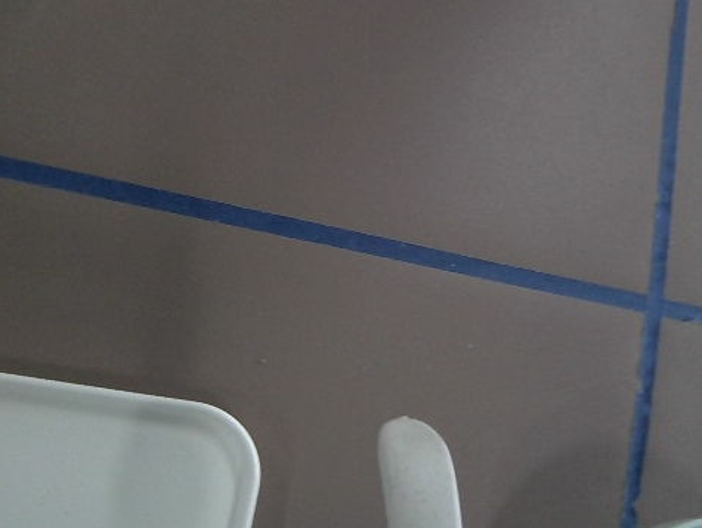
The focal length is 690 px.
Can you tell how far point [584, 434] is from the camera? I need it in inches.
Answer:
I'd estimate 13.4in.
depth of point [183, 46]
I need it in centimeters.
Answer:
Roughly 35.1cm from the viewpoint.
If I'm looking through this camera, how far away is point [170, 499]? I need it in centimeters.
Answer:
30.5cm or so.
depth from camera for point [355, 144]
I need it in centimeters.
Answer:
It's roughly 35.4cm from the lens.
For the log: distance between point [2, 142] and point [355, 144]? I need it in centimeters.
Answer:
They're about 16.5cm apart.
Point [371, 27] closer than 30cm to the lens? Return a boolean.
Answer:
false
